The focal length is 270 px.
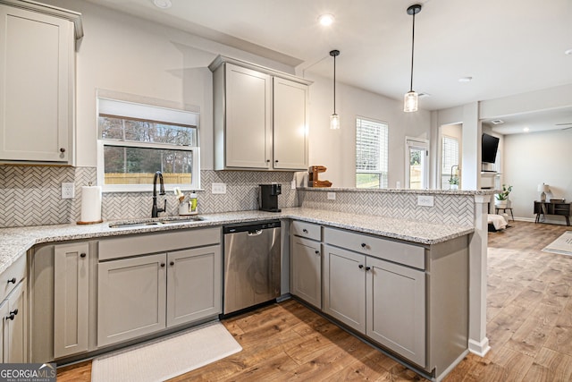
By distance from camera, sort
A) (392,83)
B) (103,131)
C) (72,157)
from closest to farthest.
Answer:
(72,157)
(103,131)
(392,83)

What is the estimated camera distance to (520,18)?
8.61ft

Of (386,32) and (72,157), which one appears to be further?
(386,32)

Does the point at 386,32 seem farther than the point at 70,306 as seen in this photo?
Yes

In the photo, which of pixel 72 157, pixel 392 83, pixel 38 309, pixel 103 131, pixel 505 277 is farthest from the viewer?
pixel 392 83

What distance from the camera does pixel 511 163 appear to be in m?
8.73

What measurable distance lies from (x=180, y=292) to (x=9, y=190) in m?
1.55

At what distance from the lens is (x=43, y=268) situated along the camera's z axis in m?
1.76

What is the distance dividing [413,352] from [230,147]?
92.7 inches

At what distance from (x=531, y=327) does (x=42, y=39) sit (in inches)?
181

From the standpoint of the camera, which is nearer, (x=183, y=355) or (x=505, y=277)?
(x=183, y=355)

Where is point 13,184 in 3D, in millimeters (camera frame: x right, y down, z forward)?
(-2152, -49, 2133)

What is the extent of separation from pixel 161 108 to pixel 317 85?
2.27m

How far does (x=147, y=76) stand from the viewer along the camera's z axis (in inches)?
105

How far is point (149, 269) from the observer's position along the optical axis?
2.12 m

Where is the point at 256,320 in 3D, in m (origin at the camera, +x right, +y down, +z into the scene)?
(-0.27, 1.22, 2.53)

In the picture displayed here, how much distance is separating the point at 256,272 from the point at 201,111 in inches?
71.6

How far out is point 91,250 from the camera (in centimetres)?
192

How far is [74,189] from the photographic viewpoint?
2336 mm

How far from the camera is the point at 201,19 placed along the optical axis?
2.63 metres

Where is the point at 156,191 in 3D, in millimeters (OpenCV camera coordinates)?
(-1295, 0, 2703)

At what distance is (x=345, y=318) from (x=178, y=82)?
2.80m

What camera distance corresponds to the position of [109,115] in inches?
99.3
